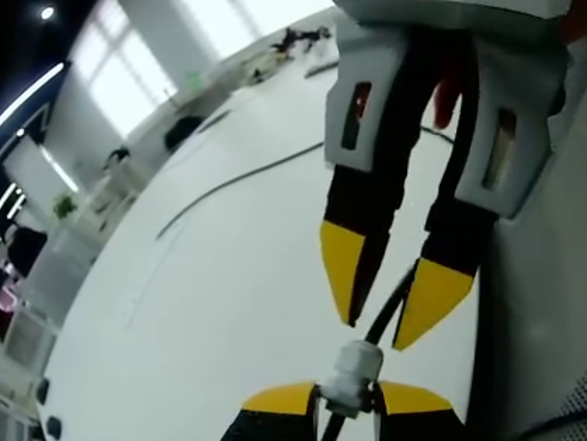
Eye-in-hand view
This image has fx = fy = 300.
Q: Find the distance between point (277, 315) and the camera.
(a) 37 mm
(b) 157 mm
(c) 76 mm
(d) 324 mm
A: d
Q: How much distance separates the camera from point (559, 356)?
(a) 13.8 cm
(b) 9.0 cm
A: a
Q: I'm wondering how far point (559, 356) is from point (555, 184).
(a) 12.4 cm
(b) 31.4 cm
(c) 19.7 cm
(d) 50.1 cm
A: c
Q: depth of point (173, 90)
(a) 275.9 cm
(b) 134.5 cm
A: a
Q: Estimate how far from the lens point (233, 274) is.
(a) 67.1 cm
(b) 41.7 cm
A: b
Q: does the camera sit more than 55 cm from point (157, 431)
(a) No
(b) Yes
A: a
